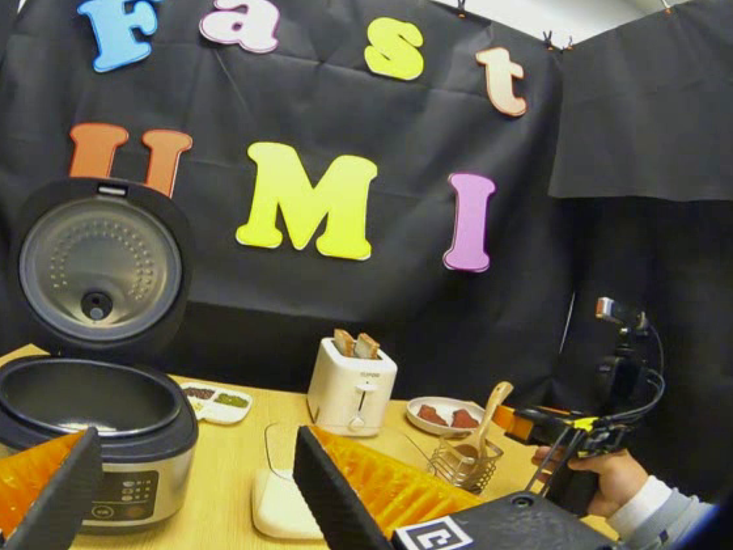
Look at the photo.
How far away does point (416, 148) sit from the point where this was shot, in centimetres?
106.9 centimetres
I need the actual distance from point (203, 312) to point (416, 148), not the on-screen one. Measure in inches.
28.5 inches
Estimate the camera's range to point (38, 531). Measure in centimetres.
6.2 centimetres
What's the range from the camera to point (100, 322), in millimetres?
468 millimetres
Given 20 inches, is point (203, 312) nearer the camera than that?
nope
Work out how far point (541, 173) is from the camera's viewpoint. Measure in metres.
1.126 metres
